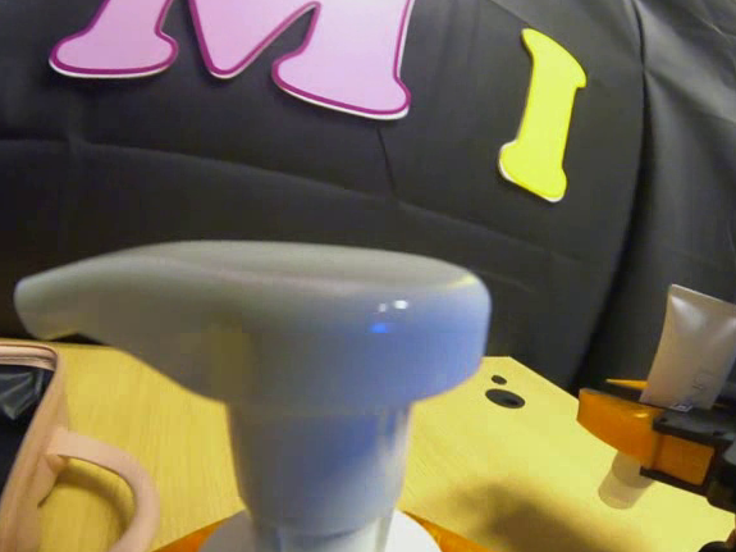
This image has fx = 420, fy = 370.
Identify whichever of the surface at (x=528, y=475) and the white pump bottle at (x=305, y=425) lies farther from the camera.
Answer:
The surface at (x=528, y=475).
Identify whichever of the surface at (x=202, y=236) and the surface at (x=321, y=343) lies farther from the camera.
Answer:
The surface at (x=202, y=236).
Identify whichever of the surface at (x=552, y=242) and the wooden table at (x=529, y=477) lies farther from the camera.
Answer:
The surface at (x=552, y=242).
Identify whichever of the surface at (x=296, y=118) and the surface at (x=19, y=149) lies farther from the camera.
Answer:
The surface at (x=296, y=118).
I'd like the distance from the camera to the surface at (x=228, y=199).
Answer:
36.2 cm.
